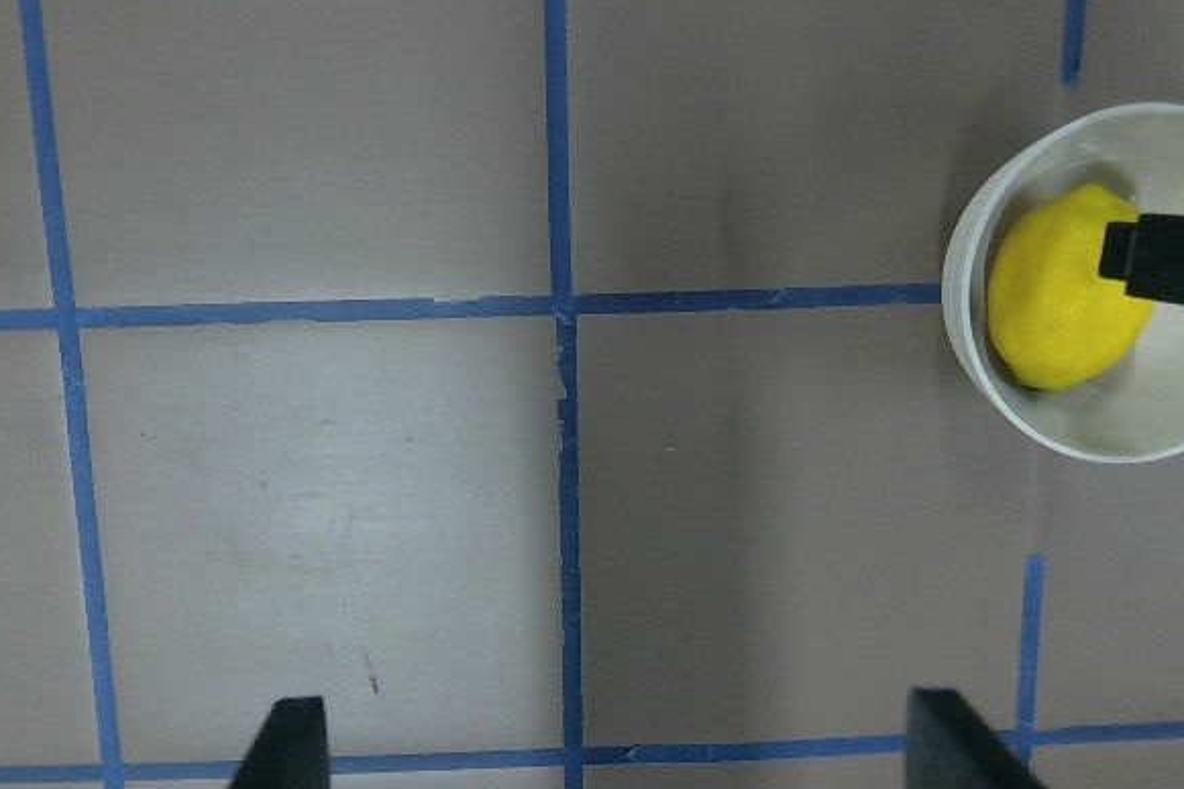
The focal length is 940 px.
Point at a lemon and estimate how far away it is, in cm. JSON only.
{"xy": [1064, 323], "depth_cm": 41.0}
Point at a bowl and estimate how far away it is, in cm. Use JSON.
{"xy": [1117, 418], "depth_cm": 43.5}
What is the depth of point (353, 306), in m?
0.456
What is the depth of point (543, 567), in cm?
48.1
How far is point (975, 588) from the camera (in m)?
0.489
